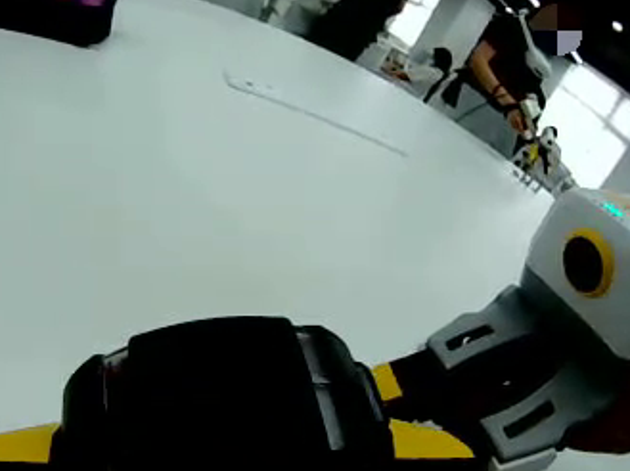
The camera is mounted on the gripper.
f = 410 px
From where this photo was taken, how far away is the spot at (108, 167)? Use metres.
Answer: It's roughly 0.245 m from the lens.
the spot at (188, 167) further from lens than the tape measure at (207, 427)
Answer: Yes.
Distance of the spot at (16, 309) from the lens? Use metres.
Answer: 0.142 m, roughly.
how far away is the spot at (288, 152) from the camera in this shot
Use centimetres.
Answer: The depth is 40.1 cm.
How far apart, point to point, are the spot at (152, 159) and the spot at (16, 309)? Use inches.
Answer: The distance is about 6.4 in.
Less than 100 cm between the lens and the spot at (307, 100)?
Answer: Yes.
